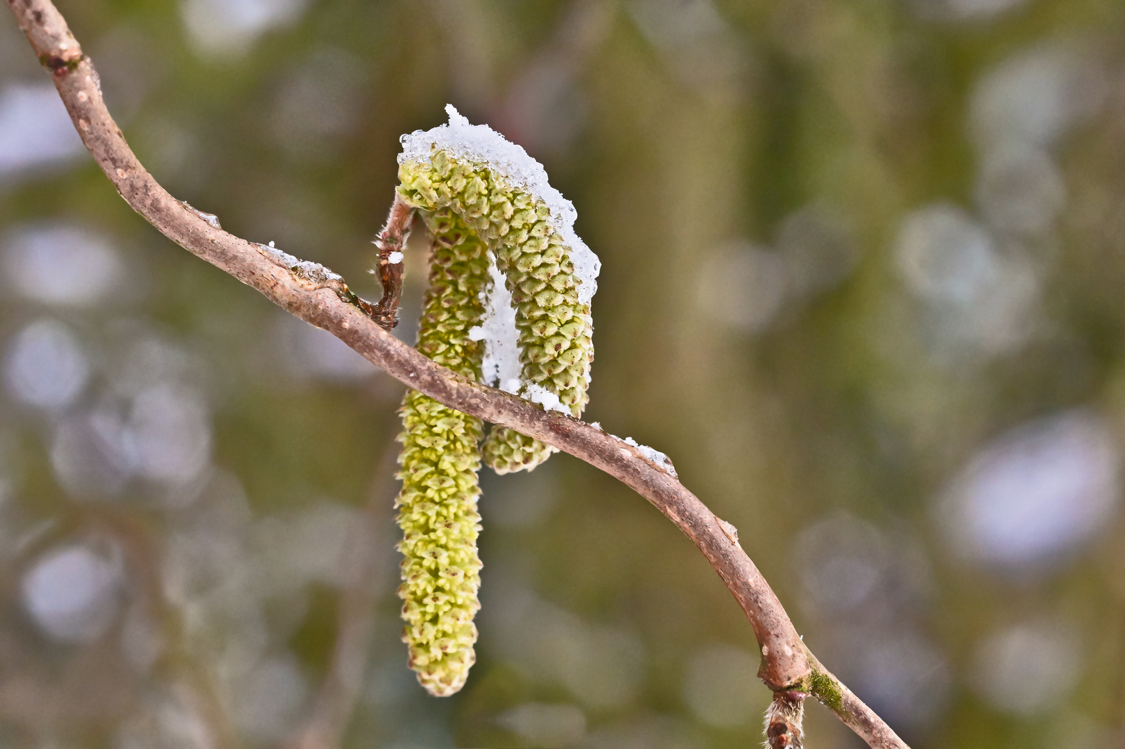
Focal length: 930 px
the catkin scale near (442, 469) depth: 4 inches
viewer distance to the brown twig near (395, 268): 3 inches
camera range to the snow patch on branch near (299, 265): 3 inches
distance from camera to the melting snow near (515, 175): 3 inches
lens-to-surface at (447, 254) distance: 4 inches
